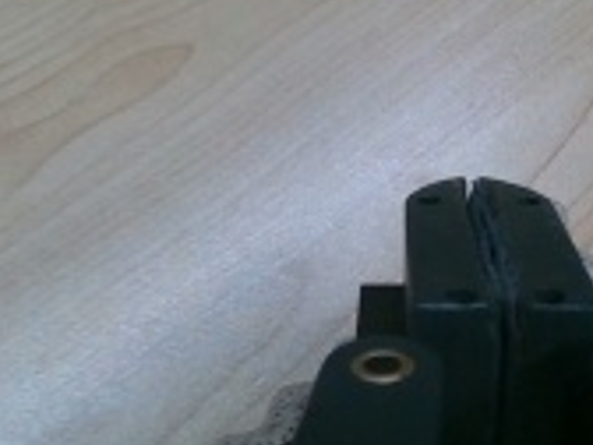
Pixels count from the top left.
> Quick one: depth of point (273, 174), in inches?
6.4 in
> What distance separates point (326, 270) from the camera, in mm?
153 mm
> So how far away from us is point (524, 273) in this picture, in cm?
8.7 cm
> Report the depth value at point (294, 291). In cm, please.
15.1 cm
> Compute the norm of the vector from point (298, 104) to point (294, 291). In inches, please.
1.7 in
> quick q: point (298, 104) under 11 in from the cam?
yes
